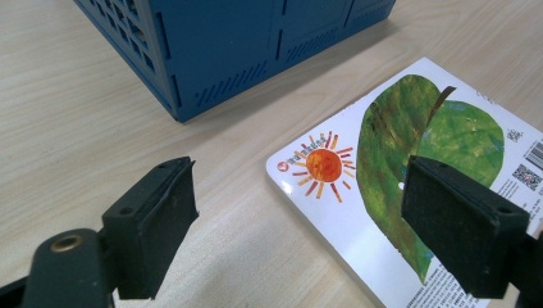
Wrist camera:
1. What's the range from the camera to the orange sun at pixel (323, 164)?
16.9 centimeters
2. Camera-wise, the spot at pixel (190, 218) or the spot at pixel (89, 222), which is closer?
the spot at pixel (190, 218)
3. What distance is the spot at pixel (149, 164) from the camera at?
16.8 centimeters
